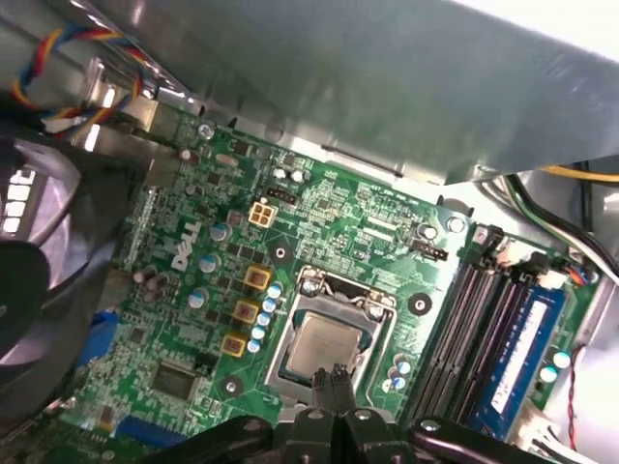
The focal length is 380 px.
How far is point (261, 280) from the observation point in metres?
0.189

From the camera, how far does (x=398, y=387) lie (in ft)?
0.630

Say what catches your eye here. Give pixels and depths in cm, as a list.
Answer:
- seated cpu [321,345]: 19.1 cm

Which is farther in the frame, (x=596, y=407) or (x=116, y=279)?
(x=596, y=407)

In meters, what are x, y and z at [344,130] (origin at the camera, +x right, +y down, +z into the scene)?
(0.013, -0.041, 0.146)

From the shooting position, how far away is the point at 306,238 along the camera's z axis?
0.635ft

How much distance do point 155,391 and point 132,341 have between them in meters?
0.029

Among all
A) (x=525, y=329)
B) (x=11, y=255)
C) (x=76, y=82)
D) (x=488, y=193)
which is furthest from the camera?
(x=488, y=193)

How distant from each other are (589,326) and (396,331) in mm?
103

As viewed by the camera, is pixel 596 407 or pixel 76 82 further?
pixel 596 407

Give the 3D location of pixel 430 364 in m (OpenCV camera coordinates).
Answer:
(0.061, 0.064, 0.190)

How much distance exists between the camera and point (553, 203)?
200 millimetres

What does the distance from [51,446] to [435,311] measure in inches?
7.44

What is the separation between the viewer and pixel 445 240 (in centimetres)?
19.2

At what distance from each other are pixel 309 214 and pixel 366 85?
0.345ft

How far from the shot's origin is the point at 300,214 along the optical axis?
0.193m

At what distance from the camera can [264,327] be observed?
0.194 metres

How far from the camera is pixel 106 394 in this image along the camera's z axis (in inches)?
7.91
